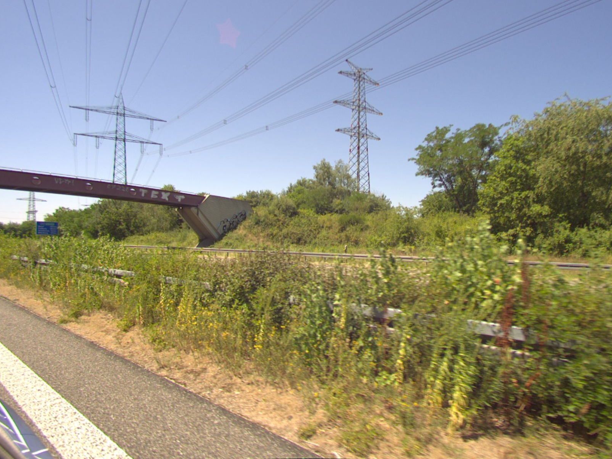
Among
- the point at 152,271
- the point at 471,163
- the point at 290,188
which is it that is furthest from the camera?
the point at 290,188

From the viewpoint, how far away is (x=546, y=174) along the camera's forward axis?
24.5 m

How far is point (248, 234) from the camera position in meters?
45.5

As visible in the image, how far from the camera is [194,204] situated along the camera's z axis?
43.6m

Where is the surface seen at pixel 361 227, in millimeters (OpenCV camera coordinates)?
(5663, -241, 38873)

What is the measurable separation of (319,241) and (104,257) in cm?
3127

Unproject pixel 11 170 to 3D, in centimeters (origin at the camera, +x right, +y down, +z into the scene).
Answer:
(-2391, -464, 3134)

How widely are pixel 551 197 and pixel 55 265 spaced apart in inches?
1077

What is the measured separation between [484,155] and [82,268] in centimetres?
4302

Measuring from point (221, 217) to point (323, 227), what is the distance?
483 inches

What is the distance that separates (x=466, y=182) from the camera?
42199mm

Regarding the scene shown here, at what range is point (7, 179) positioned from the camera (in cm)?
3105

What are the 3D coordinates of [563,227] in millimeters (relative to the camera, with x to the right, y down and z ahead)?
(16646, -108, 24328)

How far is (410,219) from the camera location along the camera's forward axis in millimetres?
32778

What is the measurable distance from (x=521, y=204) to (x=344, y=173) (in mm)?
49759

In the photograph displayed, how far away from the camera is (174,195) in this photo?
41739 mm

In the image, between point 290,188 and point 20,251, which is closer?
point 20,251

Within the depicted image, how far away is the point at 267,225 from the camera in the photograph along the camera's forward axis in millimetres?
46796

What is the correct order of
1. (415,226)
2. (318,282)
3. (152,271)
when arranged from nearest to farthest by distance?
(152,271)
(318,282)
(415,226)

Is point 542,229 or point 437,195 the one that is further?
point 437,195

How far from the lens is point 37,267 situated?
11615mm

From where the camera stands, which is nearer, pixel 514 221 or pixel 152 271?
pixel 152 271

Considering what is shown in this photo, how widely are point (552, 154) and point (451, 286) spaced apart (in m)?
25.7
